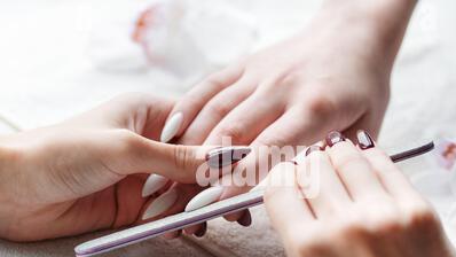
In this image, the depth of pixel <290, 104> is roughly 63.7 cm.
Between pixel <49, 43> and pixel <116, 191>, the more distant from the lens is pixel <49, 43>.
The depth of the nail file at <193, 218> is 55.0 cm.
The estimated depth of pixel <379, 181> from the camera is 50.5 cm.
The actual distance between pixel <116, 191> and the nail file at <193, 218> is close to 7.5 cm.
